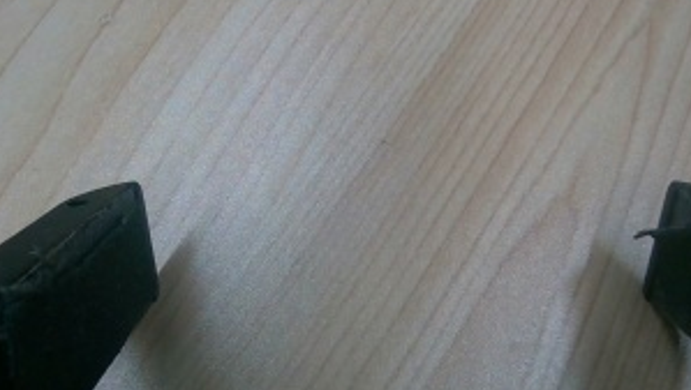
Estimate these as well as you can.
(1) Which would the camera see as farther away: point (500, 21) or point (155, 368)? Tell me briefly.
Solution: point (500, 21)
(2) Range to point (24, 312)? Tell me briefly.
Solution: Roughly 2.2 inches from the viewpoint.
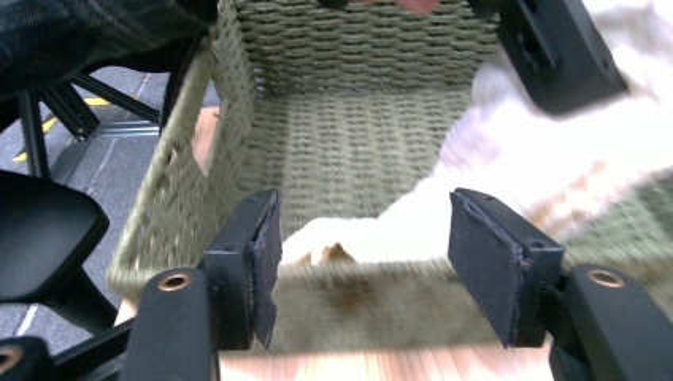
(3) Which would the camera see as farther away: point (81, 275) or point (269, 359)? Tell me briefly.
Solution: point (81, 275)
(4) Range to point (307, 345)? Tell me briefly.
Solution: Roughly 8.3 inches from the viewpoint.
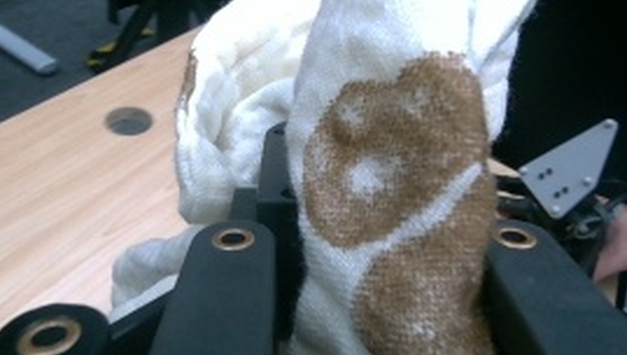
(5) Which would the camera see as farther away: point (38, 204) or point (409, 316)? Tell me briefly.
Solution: point (38, 204)
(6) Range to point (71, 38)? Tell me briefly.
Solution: Roughly 68.9 inches from the viewpoint.
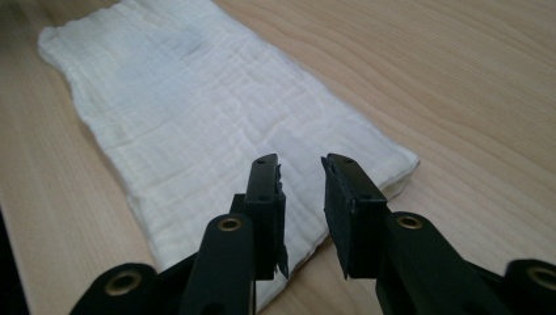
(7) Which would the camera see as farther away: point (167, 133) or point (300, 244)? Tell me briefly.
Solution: point (167, 133)
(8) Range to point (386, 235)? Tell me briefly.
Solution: Roughly 2.7 inches from the viewpoint.
